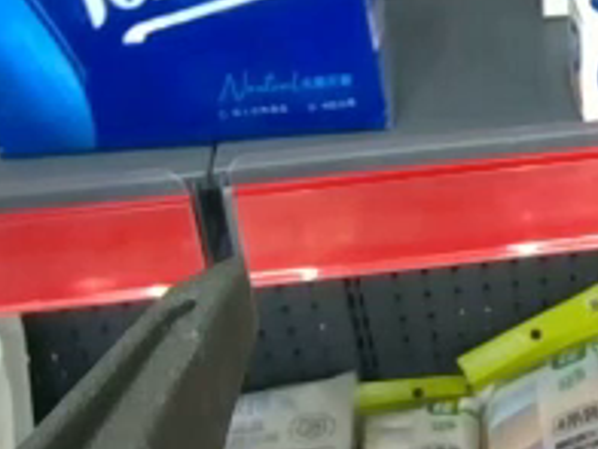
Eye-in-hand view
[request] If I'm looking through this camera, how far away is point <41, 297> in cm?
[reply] 43.3 cm
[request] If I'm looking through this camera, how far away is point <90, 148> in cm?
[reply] 44.3 cm
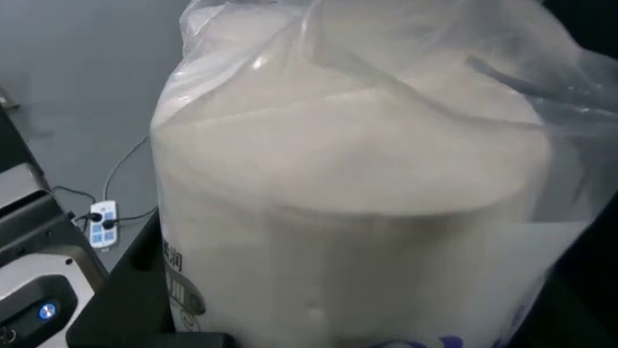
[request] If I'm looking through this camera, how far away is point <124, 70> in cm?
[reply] 170.5 cm
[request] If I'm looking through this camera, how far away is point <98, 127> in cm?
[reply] 156.1 cm
